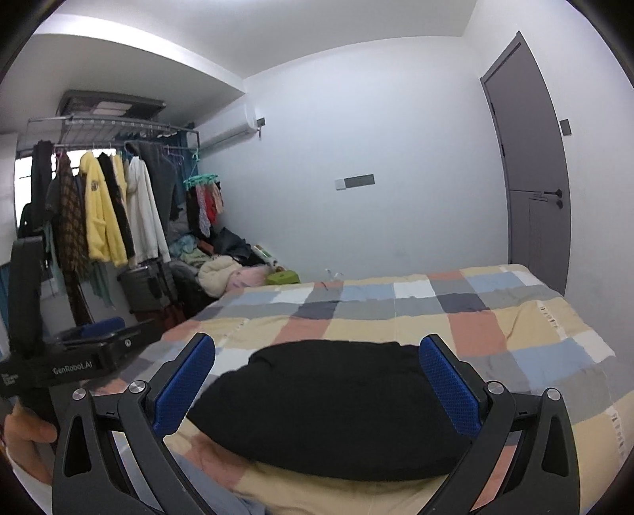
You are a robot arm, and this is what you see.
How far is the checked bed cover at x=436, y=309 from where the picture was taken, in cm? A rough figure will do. Its depth is about 83 centimeters.
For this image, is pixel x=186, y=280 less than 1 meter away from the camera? No.
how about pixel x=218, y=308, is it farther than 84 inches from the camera No.
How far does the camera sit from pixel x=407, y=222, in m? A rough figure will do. It's roughly 1.98 meters from the lens.
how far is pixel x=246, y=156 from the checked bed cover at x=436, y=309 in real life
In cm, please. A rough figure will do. approx 218 centimeters
